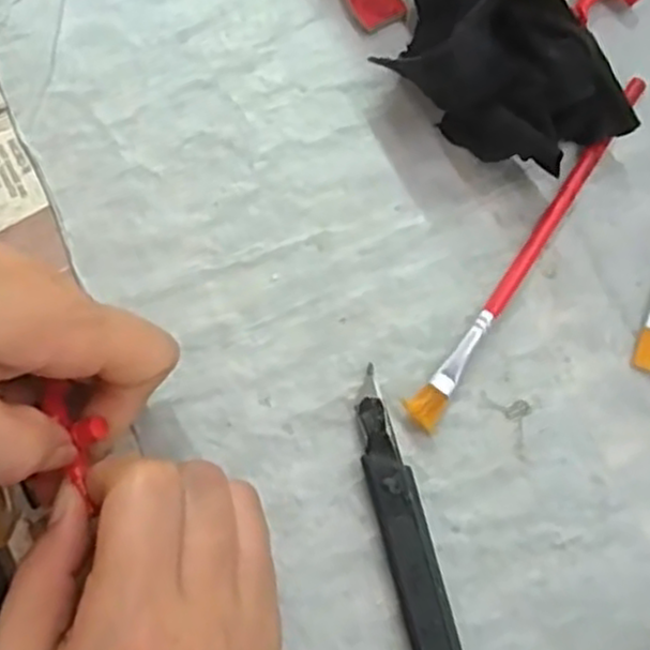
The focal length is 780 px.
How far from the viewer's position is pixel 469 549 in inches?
10.19

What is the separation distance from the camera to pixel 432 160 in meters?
0.284

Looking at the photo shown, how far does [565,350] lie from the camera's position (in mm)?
268

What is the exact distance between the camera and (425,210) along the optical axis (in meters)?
0.280

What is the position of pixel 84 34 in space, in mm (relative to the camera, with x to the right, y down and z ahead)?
(-93, -112, 296)

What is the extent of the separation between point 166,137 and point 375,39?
0.088 meters

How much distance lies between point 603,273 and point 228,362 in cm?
13.6

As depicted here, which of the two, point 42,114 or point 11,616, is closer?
point 11,616

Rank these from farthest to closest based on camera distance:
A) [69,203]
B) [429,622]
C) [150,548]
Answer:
[69,203]
[429,622]
[150,548]

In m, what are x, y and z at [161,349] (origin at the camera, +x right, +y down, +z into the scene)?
(-0.048, 0.007, 0.236)

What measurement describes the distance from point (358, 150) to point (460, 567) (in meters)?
0.148

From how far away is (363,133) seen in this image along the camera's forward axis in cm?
28.6

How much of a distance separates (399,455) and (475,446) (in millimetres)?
26

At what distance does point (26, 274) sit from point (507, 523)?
166mm

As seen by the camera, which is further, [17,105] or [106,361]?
[17,105]

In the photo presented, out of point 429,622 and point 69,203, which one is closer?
point 429,622

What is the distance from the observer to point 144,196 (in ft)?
0.929

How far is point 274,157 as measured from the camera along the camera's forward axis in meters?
0.286

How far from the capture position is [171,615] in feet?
0.667

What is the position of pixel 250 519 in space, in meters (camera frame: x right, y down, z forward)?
(-0.022, 0.057, 0.238)

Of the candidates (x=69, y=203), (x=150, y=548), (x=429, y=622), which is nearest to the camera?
(x=150, y=548)

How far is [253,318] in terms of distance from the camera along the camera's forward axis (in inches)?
10.83

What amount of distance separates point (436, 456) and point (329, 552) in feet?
0.152
